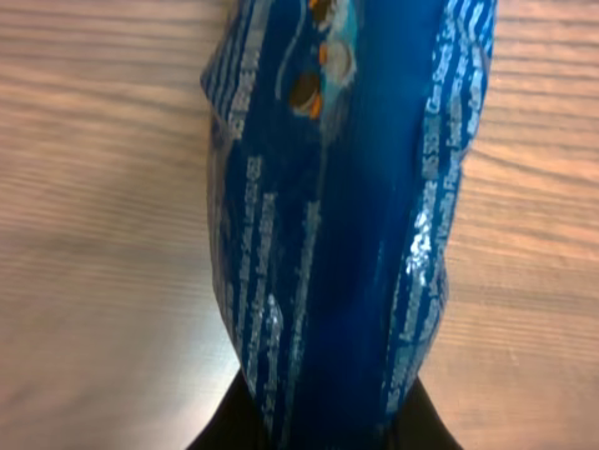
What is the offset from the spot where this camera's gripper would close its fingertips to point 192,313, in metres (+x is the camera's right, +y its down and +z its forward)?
(-0.060, 0.012, 0.122)

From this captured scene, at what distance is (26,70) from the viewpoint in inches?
6.93

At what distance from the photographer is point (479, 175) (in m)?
0.193

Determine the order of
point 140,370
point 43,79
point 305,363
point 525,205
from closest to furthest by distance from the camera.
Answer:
point 305,363 < point 43,79 < point 525,205 < point 140,370

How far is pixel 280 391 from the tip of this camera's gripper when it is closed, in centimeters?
4.2

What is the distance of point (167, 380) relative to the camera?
23.2 cm

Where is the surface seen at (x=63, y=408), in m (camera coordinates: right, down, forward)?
(-0.135, 0.105, 0.237)

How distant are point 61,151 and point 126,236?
0.047 m

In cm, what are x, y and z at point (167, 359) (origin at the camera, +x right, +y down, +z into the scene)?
(-7.2, 7.4, 22.7)

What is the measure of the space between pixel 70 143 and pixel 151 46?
57mm

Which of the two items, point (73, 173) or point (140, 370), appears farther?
point (140, 370)

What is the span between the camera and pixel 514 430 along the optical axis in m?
0.252

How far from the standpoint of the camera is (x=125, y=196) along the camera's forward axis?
0.640 ft

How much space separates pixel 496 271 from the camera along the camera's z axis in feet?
0.695

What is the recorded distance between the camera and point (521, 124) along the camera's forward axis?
0.608 ft

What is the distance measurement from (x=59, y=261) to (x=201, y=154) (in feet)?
0.300

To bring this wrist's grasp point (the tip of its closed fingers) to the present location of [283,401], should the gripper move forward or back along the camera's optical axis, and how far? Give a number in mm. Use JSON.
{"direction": "back", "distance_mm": 40}

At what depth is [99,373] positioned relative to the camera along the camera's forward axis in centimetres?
22.9

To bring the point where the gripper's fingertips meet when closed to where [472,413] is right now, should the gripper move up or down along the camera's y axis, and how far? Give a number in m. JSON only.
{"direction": "down", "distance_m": 0.083}

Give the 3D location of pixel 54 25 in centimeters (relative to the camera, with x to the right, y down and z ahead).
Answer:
(-10.0, -8.1, 17.0)

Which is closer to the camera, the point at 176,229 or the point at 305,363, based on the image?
the point at 305,363

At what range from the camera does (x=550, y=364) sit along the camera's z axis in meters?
0.234

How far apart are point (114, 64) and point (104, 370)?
0.161 metres

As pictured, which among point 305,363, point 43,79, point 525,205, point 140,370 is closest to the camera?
point 305,363

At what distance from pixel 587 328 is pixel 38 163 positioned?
0.302 metres

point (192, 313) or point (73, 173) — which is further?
point (192, 313)

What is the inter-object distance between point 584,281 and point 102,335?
0.264 metres
